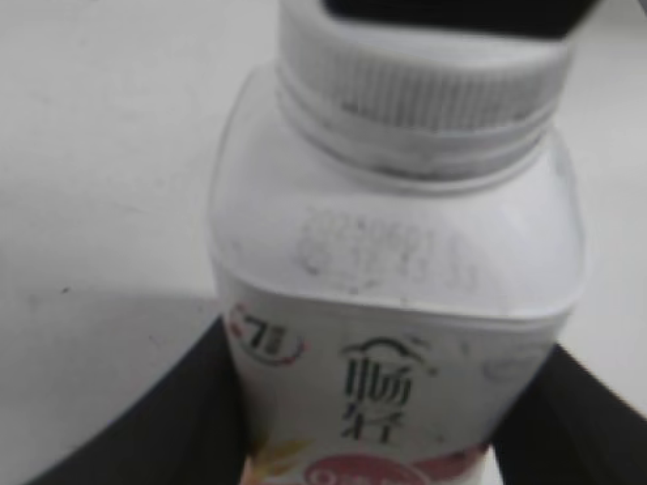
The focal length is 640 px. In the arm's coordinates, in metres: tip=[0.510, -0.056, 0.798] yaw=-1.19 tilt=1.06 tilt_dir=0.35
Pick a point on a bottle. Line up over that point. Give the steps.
Bottle: at (398, 269)
Where the gripper would land: (372, 358)
Gap right in the picture ~ 0.000 m
Gap up in the picture ~ -0.009 m, ignoring height (the point only appears above the landing spot because of the viewpoint)
Picture right, in the arm's axes = (cos(yaw), sin(yaw)) = (cos(-1.19), sin(-1.19)) = (0.372, -0.928)
Picture up, in the arm's axes = (-sin(yaw), cos(yaw)) = (0.928, 0.372)
Move = gap right * picture right + gap up * picture up = 0.000 * (0.372, -0.928) + (-0.009) * (0.928, 0.372) = (-0.008, -0.003) m
Goal = tip + move = (0.510, -0.056) + (-0.008, -0.003) = (0.502, -0.059) m
Distance to move = sqrt((-0.008)**2 + (-0.003)**2) = 0.009 m
Lined up already (within 0.02 m)? 0.009 < 0.02, so yes
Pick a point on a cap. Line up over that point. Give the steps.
Cap: at (424, 72)
Where the gripper would land: (372, 358)
Gap right in the picture ~ 0.001 m
Gap up in the picture ~ 0.004 m
Picture right, in the arm's axes = (cos(yaw), sin(yaw)) = (cos(-1.19), sin(-1.19)) = (0.372, -0.928)
Picture up, in the arm's axes = (-sin(yaw), cos(yaw)) = (0.928, 0.372)
Move = gap right * picture right + gap up * picture up = 0.001 * (0.372, -0.928) + 0.004 * (0.928, 0.372) = (0.004, 0.001) m
Goal = tip + move = (0.510, -0.056) + (0.004, 0.001) = (0.514, -0.055) m
Distance to move = sqrt(0.004**2 + 0.001**2) = 0.004 m
Lined up already (within 0.02 m)? 0.004 < 0.02, so yes
